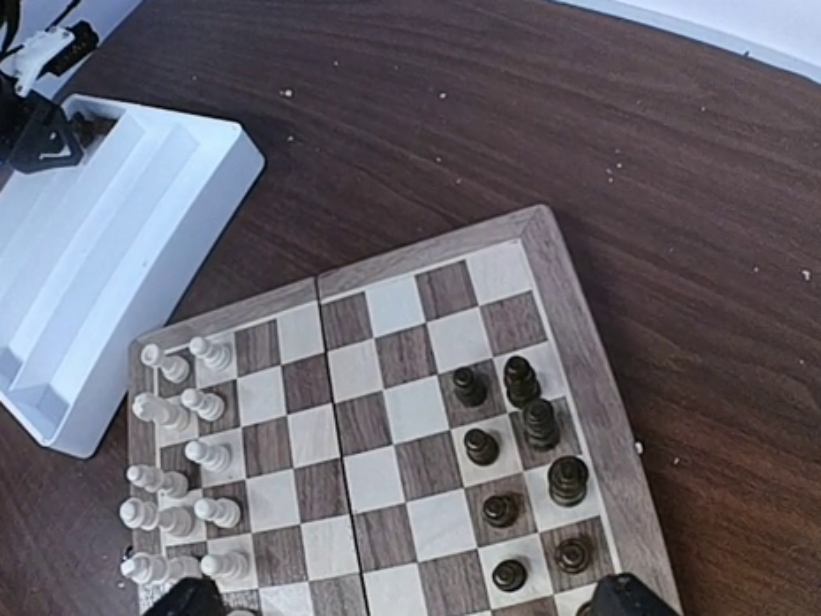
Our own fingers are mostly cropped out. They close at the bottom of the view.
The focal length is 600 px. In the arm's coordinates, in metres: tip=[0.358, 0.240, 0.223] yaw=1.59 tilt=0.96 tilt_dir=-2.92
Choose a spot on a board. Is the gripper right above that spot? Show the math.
Board: pixel (382, 611)
Where the gripper would land: (519, 602)
Error right in the image ≈ -0.066 m
Error up in the image ≈ -0.002 m
Image right, in the arm's axes = (cos(yaw), sin(yaw)) = (cos(1.59), sin(1.59)) = (-0.019, 1.000)
Image up, in the arm's axes = (-sin(yaw), cos(yaw)) = (-1.000, -0.019)
Move = error right × image right + error up × image up = -0.066 × (-0.019, 1.000) + (-0.002) × (-1.000, -0.019) = (0.003, -0.066) m
Goal = tip + move = (0.358, 0.240) + (0.003, -0.066) = (0.361, 0.174) m
Distance to move = √(0.003² + (-0.066)²) = 0.066 m
Lined up (within 0.02 m)? 0.066 ≥ 0.02, so no
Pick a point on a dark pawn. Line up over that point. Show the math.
Dark pawn: pixel (481, 447)
Where the gripper would land: (519, 602)
Error right in the image ≈ -0.012 m
Error up in the image ≈ 0.072 m
Image right, in the arm's axes = (cos(yaw), sin(yaw)) = (cos(1.59), sin(1.59)) = (-0.019, 1.000)
Image up, in the arm's axes = (-sin(yaw), cos(yaw)) = (-1.000, -0.019)
Move = error right × image right + error up × image up = -0.012 × (-0.019, 1.000) + 0.072 × (-1.000, -0.019) = (-0.072, -0.013) m
Goal = tip + move = (0.358, 0.240) + (-0.072, -0.013) = (0.286, 0.227) m
Distance to move = √((-0.072)² + (-0.013)²) = 0.073 m
Lined up before moving (within 0.02 m)? 0.073 ≥ 0.02, so no
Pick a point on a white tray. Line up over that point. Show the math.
White tray: pixel (41, 329)
Where the gripper would land: (519, 602)
Error right in the image ≈ -0.337 m
Error up in the image ≈ 0.181 m
Image right, in the arm's axes = (cos(yaw), sin(yaw)) = (cos(1.59), sin(1.59)) = (-0.019, 1.000)
Image up, in the arm's axes = (-sin(yaw), cos(yaw)) = (-1.000, -0.019)
Move = error right × image right + error up × image up = -0.337 × (-0.019, 1.000) + 0.181 × (-1.000, -0.019) = (-0.175, -0.340) m
Goal = tip + move = (0.358, 0.240) + (-0.175, -0.340) = (0.183, -0.100) m
Distance to move = √((-0.175)² + (-0.340)²) = 0.382 m
Lined up before moving (within 0.02 m)? 0.382 ≥ 0.02, so no
